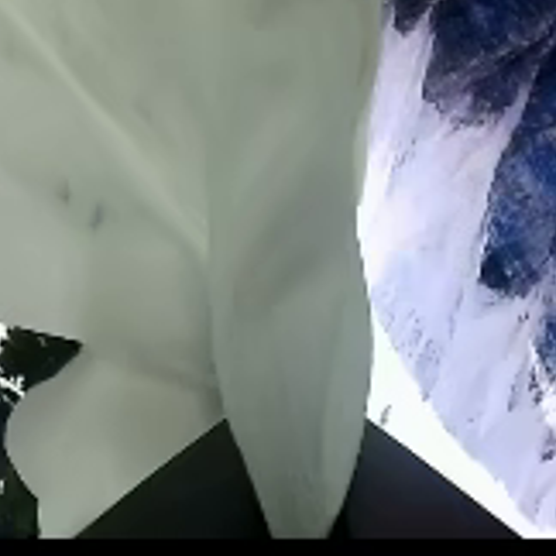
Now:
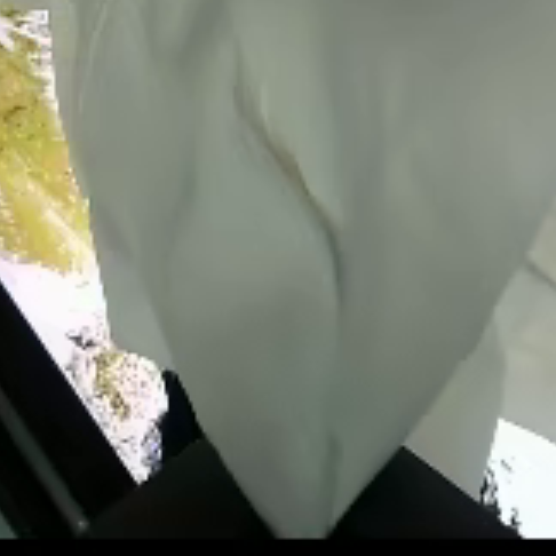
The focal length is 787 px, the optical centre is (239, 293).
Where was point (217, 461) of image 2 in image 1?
on the gripper
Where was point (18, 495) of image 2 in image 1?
out of view
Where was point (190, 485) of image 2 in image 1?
on the gripper
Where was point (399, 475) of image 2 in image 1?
on the gripper
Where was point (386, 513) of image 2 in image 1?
on the gripper
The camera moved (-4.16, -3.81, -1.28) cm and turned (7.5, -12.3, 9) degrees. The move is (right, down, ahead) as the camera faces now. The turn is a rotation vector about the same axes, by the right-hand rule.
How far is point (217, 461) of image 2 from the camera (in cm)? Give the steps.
In image 1: it moves with the camera, so can't triangulate
Depth ≈ 13.1 cm
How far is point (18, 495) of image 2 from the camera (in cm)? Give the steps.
In image 1: out of view, so can't triangulate
Depth ≈ 53.3 cm
